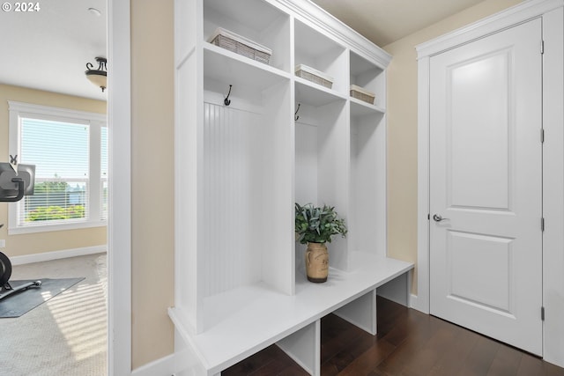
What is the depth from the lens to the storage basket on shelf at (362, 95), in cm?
222.9
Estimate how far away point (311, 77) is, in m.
1.81
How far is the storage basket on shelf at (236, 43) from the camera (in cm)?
146.0
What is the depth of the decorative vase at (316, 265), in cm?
184.0
